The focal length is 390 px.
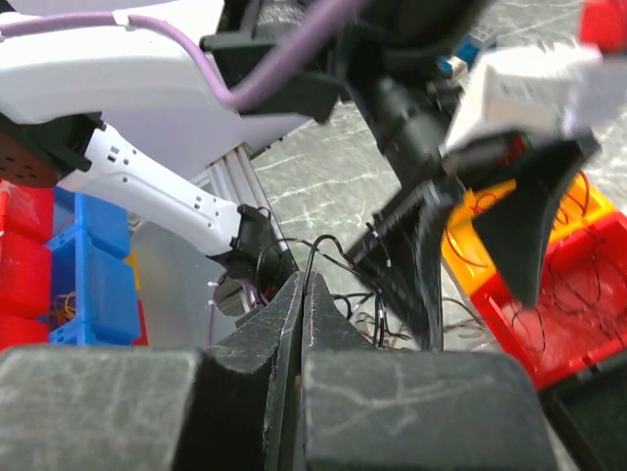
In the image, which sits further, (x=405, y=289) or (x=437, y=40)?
(x=405, y=289)

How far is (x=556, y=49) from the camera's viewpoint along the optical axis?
0.151 meters

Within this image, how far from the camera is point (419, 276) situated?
220 mm

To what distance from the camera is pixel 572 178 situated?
22.5 centimetres

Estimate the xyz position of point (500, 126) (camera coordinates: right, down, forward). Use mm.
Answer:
(84, -50, 179)

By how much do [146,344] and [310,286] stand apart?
0.612 metres

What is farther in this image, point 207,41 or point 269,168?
point 269,168

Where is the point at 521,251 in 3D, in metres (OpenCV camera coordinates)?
(0.137, 0.012, 0.261)

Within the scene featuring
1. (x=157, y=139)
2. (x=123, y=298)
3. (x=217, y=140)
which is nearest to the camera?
(x=123, y=298)

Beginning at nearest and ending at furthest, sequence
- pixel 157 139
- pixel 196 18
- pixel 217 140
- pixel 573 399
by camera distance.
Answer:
pixel 196 18
pixel 573 399
pixel 157 139
pixel 217 140

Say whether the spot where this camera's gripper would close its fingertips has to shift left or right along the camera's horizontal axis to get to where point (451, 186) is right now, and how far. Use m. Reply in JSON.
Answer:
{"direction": "right", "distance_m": 0.068}

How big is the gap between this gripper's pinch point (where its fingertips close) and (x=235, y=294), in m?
0.503

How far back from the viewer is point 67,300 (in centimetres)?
55.4

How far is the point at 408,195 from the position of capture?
22.6 cm

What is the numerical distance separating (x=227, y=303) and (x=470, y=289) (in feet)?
1.218

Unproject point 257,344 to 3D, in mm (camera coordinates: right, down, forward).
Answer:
(-13, 23, 80)

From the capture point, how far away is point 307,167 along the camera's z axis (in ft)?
2.318

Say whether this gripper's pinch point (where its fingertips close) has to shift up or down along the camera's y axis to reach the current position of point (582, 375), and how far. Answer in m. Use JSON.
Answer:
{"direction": "down", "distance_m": 0.115}

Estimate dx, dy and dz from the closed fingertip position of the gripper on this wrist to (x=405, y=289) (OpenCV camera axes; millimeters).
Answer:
(58, 17, 91)

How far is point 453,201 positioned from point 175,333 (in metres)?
0.580

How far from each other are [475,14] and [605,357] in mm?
339

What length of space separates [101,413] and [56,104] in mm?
321

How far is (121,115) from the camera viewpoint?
2.100 feet

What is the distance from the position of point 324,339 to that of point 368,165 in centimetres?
59.7

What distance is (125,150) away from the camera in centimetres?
38.7

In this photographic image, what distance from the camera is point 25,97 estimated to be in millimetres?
271

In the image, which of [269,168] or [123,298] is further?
[269,168]
